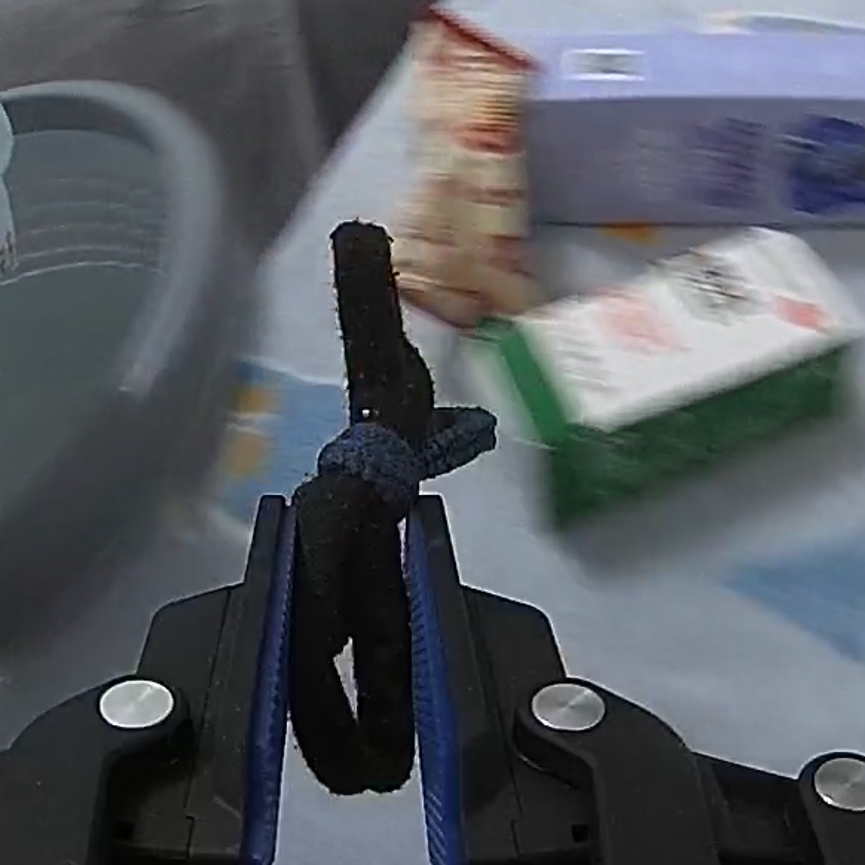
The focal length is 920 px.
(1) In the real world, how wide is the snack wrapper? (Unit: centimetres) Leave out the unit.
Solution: 2.9
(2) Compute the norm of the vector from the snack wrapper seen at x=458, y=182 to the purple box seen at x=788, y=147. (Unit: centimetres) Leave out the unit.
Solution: 8.9
